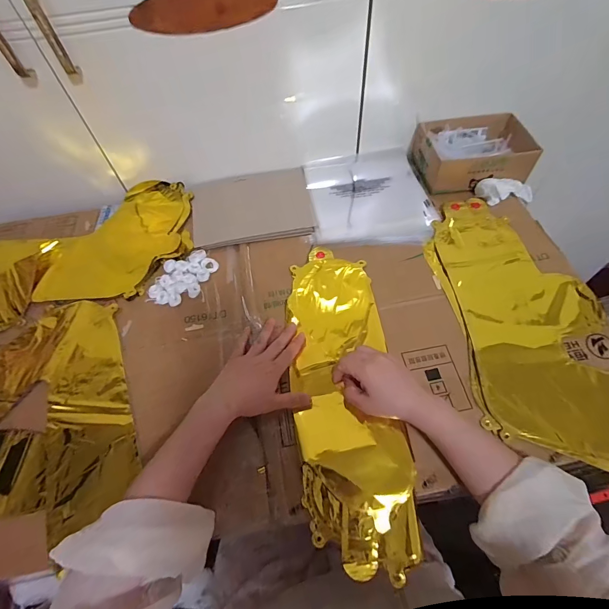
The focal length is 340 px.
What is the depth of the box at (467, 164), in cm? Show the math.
Endpoints: (409, 162), (541, 147)
True size ≈ 25.2 cm
Size in pixels = √((541 - 409)² + (162 - 147)²) = 133 px
Distance = focal length · true size / size in pixels = 340 · 25.2 / 133 = 64.4 cm
